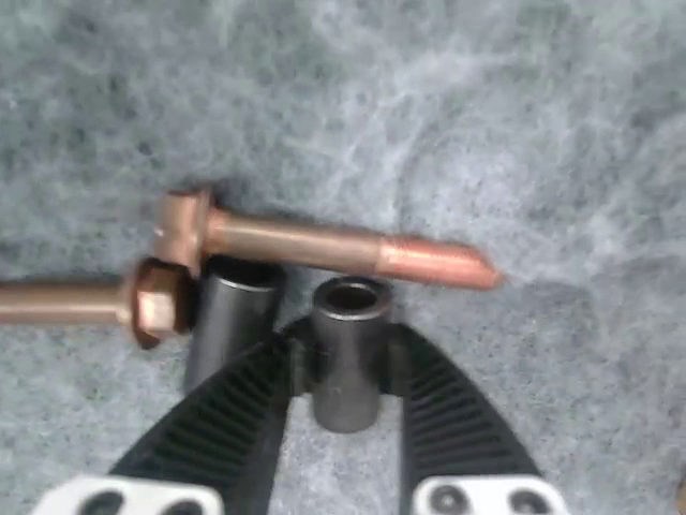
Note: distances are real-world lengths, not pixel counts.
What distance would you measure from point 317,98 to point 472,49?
3.2 centimetres

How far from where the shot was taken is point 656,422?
13.2cm

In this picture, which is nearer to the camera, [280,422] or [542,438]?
[280,422]

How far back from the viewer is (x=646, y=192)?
0.353ft

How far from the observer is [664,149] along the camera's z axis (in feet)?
0.341

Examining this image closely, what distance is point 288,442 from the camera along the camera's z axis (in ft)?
0.438

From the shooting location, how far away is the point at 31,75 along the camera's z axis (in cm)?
9.5

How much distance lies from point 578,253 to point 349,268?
5.3 centimetres

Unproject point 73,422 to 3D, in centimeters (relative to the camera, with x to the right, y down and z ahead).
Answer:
(-7.6, 4.4, 13.1)

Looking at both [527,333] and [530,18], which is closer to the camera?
[530,18]

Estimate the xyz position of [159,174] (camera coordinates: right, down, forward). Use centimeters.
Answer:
(-4.2, -1.8, 10.3)

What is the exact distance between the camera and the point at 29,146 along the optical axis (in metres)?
0.101

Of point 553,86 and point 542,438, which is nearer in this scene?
point 553,86

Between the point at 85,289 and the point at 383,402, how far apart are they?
7.6 centimetres

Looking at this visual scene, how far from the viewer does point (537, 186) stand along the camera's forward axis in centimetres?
10.6

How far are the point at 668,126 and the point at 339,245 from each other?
74mm

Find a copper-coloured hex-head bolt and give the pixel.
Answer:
(323,245)

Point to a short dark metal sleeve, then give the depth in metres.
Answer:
[351, 323], 0.105 metres

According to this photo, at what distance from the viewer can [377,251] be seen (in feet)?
0.351
